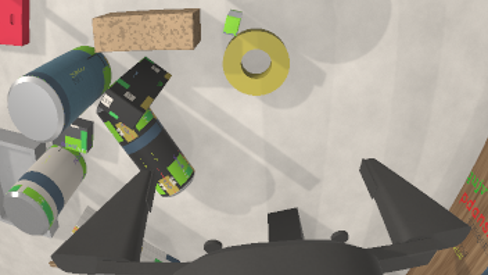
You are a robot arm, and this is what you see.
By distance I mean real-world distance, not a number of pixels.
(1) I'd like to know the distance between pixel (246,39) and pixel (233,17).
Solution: ~4.7 cm
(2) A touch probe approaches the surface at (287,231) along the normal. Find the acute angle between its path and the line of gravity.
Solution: ~90°
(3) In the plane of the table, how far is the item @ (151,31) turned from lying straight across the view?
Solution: ~1°
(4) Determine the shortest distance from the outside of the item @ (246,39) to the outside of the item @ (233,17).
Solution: ~0.5 cm
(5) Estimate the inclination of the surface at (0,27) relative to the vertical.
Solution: ~87°
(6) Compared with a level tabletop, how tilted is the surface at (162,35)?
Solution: ~0°
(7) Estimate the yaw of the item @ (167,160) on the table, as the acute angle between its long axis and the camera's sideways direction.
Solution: ~60°
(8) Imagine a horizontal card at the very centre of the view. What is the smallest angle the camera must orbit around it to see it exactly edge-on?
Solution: ~62°
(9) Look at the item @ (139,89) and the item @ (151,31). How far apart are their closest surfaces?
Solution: ~1.7 cm
